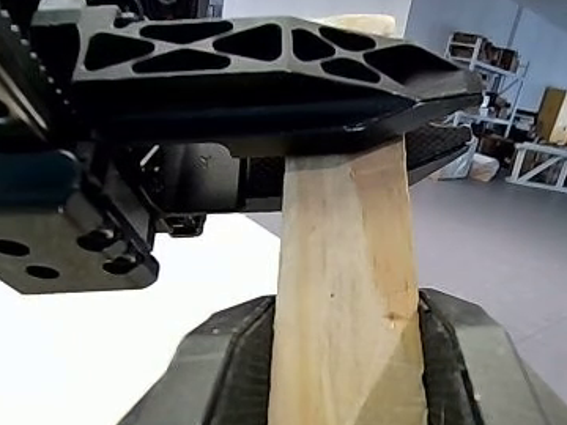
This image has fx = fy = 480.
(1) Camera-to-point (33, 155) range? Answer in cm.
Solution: 9.3 cm
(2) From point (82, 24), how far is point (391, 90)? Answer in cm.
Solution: 6.3 cm
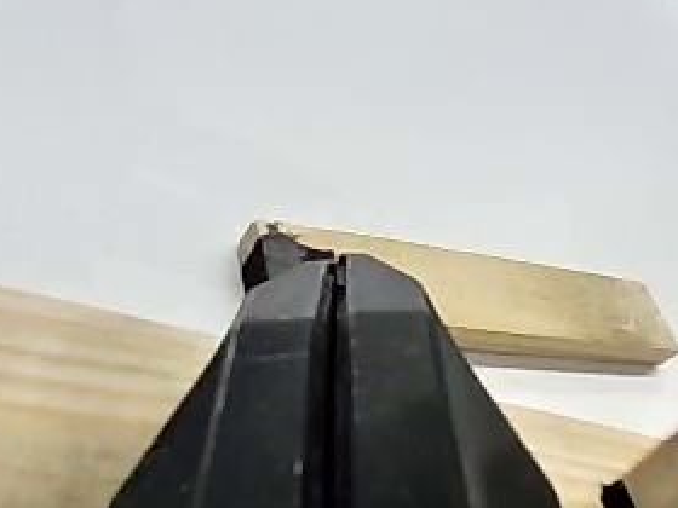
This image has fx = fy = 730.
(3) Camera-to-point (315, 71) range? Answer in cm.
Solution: 24.4 cm
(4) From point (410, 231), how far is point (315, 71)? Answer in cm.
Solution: 6.8 cm
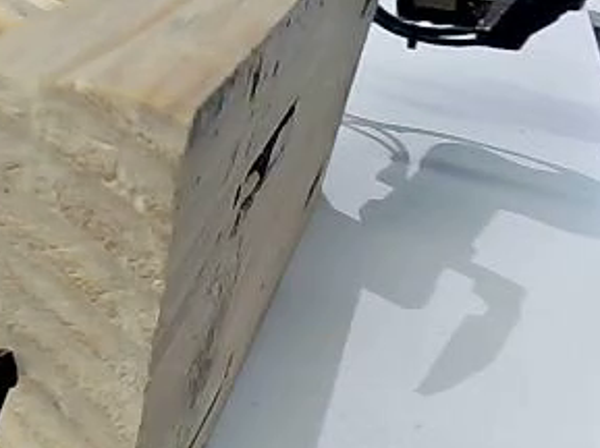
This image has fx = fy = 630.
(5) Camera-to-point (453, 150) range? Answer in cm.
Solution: 39.9 cm
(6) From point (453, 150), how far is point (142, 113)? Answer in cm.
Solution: 33.5 cm
